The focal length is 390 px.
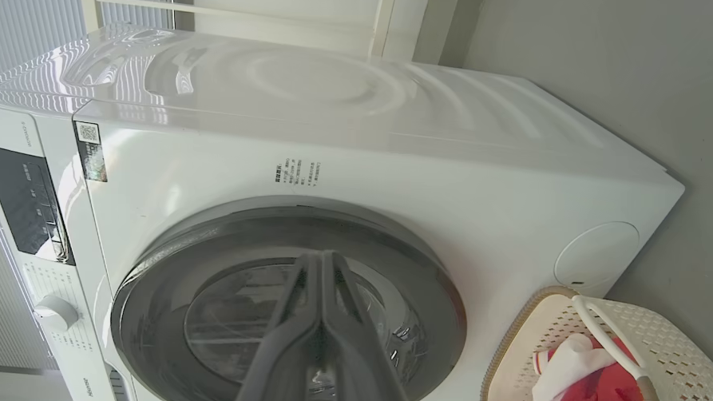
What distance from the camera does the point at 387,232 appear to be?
0.421 metres

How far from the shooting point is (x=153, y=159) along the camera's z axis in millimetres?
395

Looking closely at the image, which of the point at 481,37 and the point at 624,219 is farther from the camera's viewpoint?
the point at 481,37

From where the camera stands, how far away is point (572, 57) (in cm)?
81.4

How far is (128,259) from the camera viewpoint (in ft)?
1.460

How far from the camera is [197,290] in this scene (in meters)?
0.426

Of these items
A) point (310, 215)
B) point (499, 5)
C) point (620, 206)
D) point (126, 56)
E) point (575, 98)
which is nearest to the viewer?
point (310, 215)

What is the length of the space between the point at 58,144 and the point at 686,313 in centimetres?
75.7

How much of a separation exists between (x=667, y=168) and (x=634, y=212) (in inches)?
6.50

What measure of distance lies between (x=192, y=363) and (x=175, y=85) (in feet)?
1.204

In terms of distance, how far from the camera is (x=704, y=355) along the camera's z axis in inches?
17.20

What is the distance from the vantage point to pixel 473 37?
1.240 metres

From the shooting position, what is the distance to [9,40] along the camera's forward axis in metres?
1.052

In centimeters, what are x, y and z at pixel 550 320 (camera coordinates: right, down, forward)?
(24.8, 15.6, 52.7)

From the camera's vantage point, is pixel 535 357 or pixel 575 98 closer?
pixel 535 357

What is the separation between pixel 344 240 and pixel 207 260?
14.7 cm

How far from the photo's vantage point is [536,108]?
0.664 metres

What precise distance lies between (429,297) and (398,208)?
0.110 metres

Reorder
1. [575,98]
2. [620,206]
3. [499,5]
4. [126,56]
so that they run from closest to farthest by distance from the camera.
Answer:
[620,206] → [126,56] → [575,98] → [499,5]

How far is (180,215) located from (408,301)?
282mm

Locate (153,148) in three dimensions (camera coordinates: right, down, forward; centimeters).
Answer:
(-21.1, -5.4, 39.0)

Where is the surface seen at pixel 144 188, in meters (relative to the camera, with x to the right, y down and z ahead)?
(-0.232, -0.014, 0.406)

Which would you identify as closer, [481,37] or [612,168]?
[612,168]
